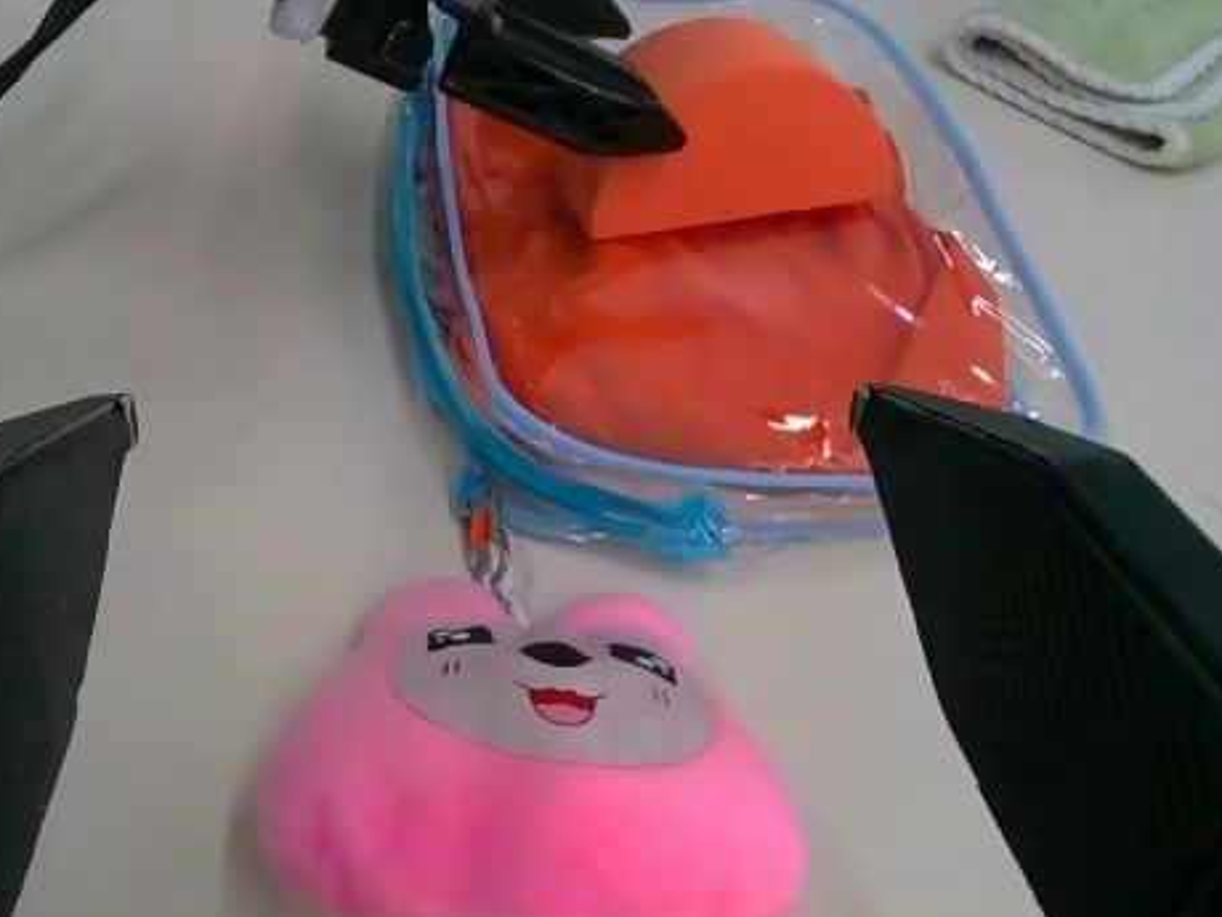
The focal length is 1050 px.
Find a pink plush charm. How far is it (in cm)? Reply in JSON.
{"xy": [537, 796], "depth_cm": 17.3}
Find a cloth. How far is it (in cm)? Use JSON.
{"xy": [1164, 57], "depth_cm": 49.9}
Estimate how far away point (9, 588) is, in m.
0.073
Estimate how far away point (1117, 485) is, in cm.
7.1
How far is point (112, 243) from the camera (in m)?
0.358
